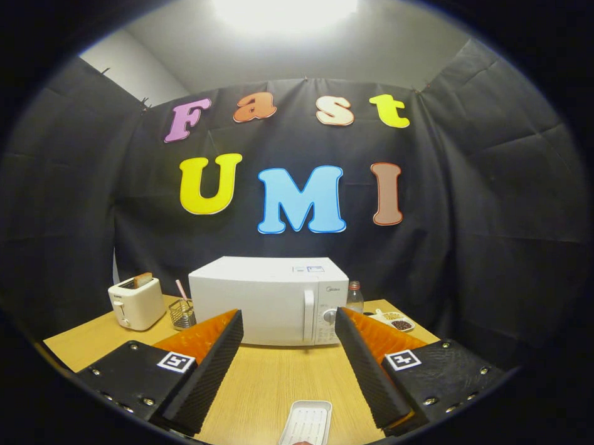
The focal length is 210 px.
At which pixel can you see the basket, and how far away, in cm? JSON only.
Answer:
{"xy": [182, 313], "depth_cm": 51.8}

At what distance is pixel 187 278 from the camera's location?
2.591ft

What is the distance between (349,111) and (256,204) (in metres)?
0.683

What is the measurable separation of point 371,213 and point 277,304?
0.565m

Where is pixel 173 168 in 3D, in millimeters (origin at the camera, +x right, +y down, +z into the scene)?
(-586, -305, 826)

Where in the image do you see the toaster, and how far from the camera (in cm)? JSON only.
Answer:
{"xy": [137, 303], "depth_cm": 41.8}

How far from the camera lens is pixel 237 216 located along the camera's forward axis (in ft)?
2.681

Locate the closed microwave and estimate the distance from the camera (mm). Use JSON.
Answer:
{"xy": [267, 301], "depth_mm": 440}

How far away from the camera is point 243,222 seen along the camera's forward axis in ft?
2.676

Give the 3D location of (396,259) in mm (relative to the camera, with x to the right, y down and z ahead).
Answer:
(422, 177, 790)

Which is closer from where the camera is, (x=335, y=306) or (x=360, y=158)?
(x=335, y=306)

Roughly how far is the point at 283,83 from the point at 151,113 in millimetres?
832

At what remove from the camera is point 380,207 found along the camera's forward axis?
31.37 inches

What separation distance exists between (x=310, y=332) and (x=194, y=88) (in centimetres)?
170.5

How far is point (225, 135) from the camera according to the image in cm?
85.0

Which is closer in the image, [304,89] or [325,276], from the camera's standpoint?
[325,276]

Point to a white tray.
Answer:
[307, 423]

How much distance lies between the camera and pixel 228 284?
435 mm

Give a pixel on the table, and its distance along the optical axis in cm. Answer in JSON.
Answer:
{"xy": [267, 379], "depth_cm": 30.8}

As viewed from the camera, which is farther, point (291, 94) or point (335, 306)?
point (291, 94)

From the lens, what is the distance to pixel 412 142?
0.810 m

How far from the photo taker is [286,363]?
37.8 cm
